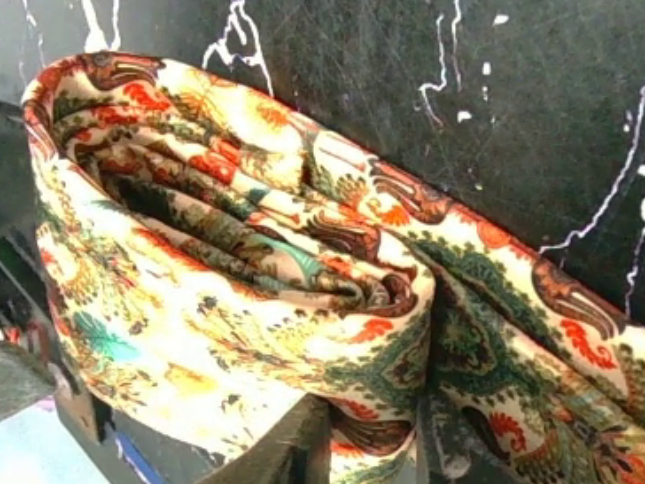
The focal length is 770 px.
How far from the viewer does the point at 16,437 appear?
0.57 metres

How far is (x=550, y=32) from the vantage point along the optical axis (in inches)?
4.04

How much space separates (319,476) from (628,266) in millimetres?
63

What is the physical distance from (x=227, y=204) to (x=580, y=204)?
72 millimetres

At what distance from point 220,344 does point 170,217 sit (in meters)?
0.03

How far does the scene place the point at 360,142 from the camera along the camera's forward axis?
0.14 m

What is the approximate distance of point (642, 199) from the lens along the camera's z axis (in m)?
0.10

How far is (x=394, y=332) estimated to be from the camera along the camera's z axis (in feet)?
0.41

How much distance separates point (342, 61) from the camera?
13.7 centimetres

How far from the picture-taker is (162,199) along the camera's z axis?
156 mm

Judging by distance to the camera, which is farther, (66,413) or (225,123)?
(66,413)

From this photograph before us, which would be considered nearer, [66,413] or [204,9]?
[204,9]

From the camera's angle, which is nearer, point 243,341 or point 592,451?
point 592,451

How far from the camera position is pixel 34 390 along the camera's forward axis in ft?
0.47

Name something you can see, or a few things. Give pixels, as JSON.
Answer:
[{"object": "tie", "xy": [243, 273]}]

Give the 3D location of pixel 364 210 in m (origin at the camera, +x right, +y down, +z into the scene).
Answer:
(0.008, -0.006, 0.142)

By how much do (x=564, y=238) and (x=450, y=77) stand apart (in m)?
0.03

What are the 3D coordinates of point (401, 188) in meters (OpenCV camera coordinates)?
(0.014, -0.009, 0.133)
